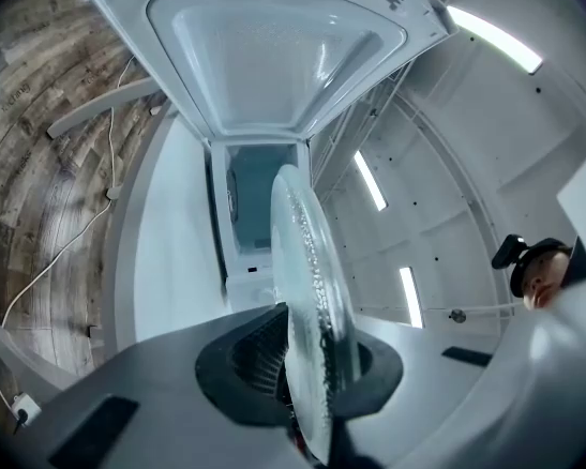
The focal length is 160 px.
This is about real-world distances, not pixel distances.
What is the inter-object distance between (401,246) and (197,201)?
11.047 ft

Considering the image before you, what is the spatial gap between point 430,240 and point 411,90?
2444mm

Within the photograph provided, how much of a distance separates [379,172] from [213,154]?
3.426 meters

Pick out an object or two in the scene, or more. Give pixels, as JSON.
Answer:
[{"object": "plate", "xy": [312, 318]}]

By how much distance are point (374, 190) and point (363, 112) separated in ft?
5.167

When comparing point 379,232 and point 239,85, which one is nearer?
point 239,85

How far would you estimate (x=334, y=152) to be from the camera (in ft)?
11.004

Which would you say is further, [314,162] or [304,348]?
[314,162]

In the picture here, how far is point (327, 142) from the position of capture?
132.95 inches

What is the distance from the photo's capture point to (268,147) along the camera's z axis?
0.377m

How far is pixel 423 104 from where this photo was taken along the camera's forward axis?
153.8 centimetres

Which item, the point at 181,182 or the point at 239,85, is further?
the point at 181,182

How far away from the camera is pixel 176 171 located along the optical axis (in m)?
0.190

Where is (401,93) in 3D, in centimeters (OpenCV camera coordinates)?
(179.0, -229.4, 178.6)

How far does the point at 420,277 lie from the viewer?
2.385 meters

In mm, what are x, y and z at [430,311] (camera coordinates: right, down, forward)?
(2250, 1321, 2089)

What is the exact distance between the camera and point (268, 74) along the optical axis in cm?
13.4

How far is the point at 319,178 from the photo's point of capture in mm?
4083
